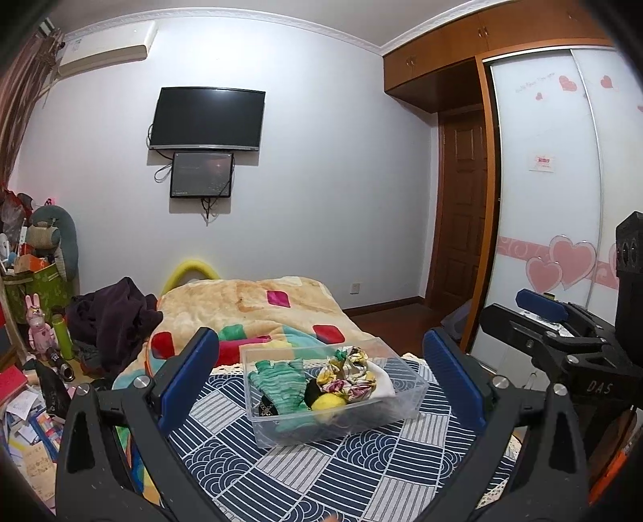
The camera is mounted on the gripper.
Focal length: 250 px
| pixel of the bed | (249, 305) |
